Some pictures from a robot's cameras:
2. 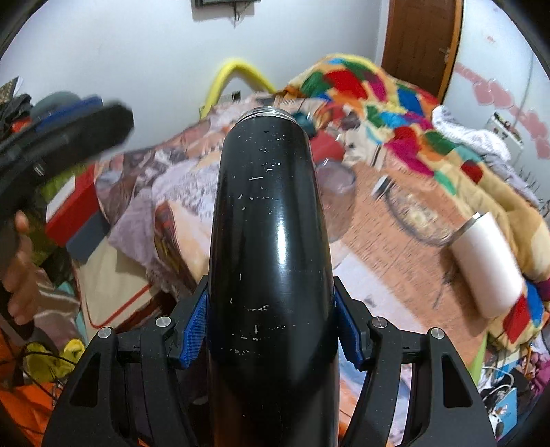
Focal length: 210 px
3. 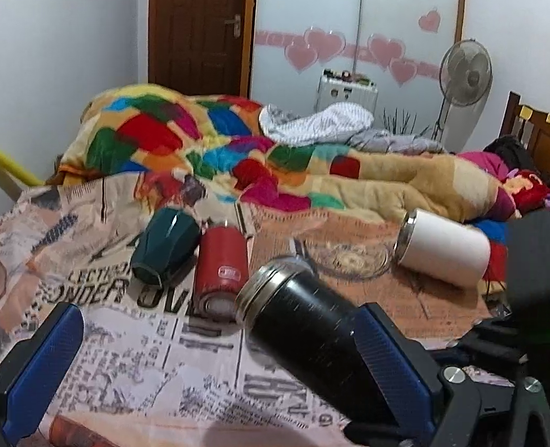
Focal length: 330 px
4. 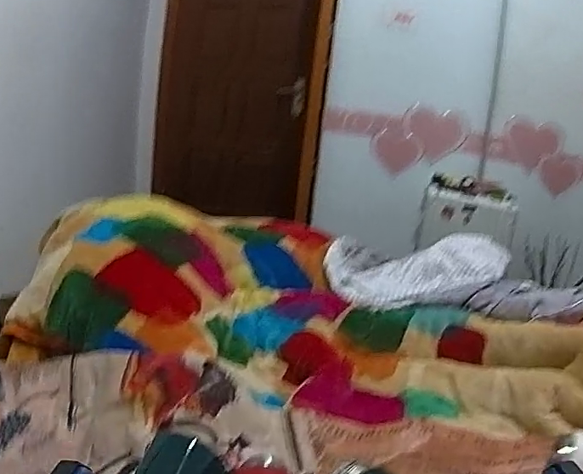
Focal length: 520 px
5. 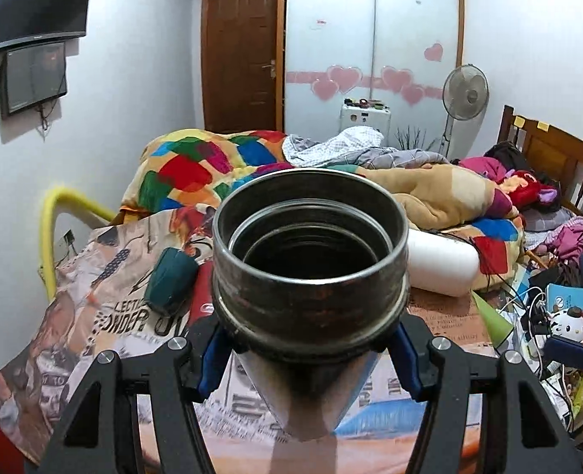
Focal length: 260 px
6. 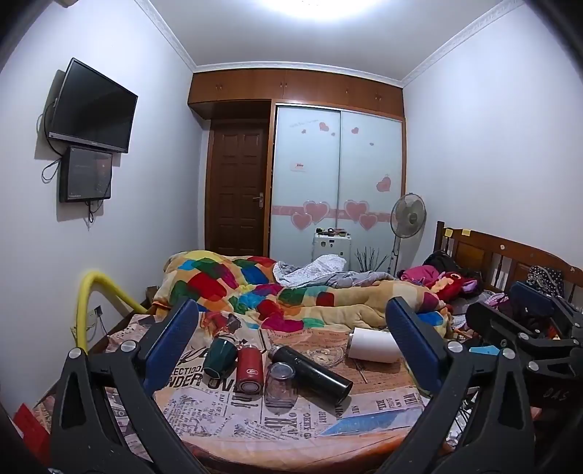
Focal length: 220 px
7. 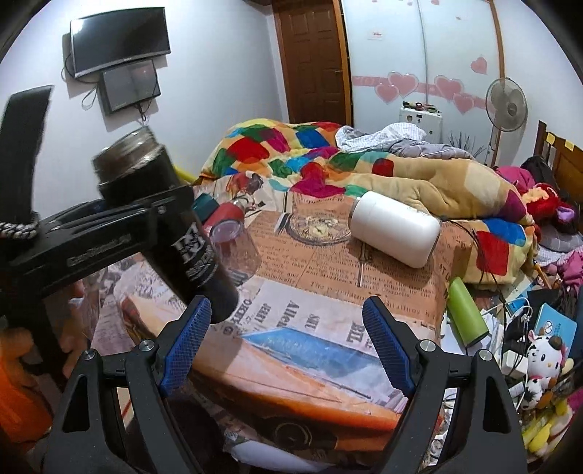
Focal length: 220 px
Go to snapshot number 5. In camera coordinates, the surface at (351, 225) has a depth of 10.8 cm.
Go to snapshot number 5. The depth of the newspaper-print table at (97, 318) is 38.8 cm.
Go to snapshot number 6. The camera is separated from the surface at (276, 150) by 225.9 cm.
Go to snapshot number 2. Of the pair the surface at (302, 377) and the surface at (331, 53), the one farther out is the surface at (331, 53).
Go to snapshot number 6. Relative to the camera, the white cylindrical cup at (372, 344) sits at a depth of 47.7 cm.
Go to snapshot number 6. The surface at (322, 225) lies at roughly 239.4 cm from the camera.
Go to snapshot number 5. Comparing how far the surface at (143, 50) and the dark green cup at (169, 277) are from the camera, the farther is the surface at (143, 50).
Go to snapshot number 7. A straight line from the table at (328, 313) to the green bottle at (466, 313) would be 33.5 cm long.
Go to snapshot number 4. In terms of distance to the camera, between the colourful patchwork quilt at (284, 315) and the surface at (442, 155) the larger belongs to the surface at (442, 155).
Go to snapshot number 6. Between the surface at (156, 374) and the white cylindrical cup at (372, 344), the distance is 52.9 cm.
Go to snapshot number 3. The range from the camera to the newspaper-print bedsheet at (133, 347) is 30.0 cm.
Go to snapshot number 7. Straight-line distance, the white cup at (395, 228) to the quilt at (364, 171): 52.7 cm.
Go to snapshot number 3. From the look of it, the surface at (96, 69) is 178.0 cm from the camera.
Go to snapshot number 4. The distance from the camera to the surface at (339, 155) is 223.4 cm.
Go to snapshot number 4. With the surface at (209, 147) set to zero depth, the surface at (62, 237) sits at -187.9 cm.
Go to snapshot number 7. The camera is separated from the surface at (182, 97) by 130.8 cm.
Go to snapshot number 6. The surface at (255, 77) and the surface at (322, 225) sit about 185.0 cm from each other.
